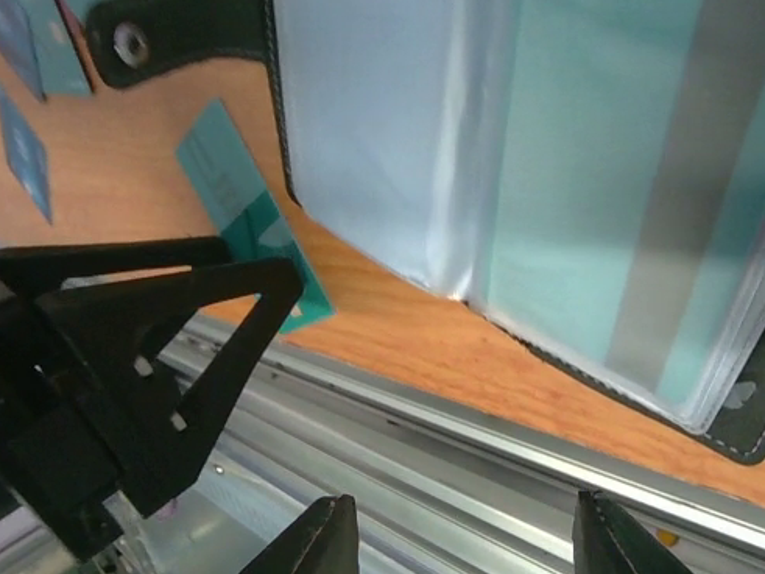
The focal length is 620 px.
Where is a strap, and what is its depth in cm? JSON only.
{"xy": [142, 35], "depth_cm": 15.4}
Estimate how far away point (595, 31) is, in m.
0.102
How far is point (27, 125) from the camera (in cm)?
35.0
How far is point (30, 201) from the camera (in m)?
0.426
